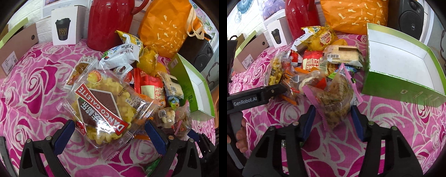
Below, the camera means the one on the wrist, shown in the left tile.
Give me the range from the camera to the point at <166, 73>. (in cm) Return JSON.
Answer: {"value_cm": 18.8}
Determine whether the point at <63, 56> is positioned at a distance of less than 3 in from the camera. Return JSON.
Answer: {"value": false}
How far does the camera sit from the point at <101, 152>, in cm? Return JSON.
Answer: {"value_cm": 10.5}
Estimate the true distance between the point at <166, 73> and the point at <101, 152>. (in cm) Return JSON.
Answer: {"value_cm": 24.0}
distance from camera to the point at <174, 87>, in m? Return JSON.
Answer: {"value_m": 0.150}
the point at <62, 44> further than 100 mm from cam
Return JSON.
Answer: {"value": true}
